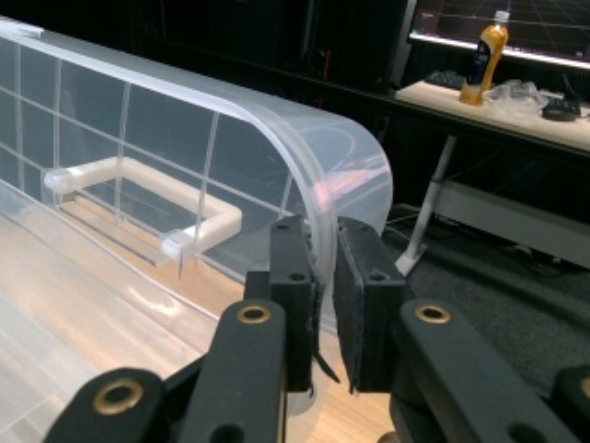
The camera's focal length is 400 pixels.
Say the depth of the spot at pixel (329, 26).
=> 1.632 meters
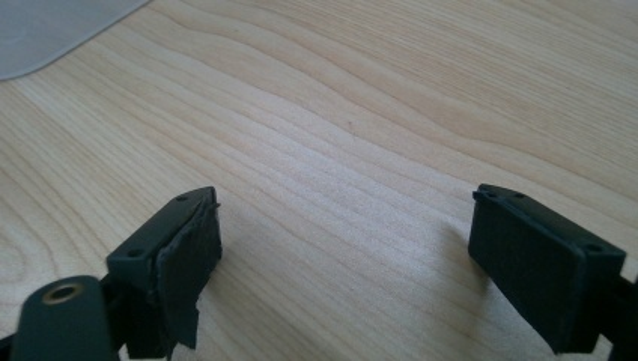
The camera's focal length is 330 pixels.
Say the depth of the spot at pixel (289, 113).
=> 0.130 meters
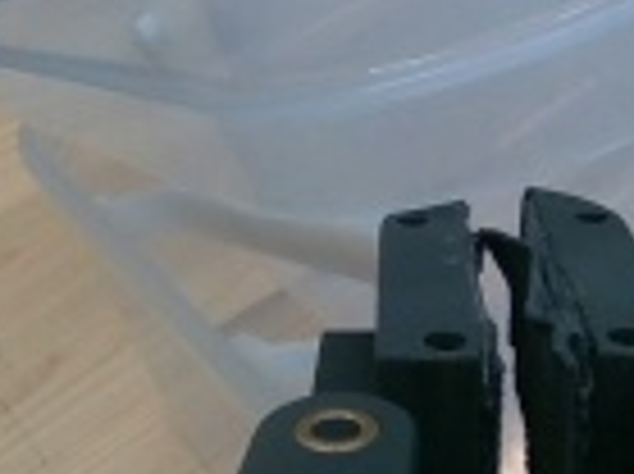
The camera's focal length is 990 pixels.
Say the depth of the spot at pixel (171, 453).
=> 0.289 meters
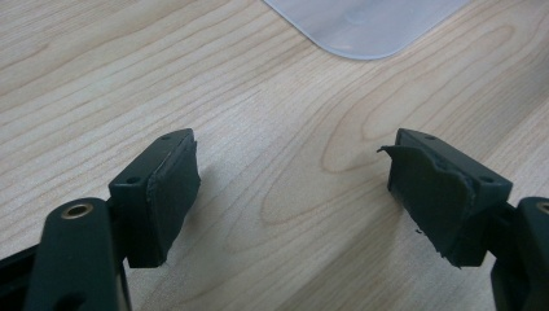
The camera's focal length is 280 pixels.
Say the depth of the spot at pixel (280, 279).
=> 0.093 meters
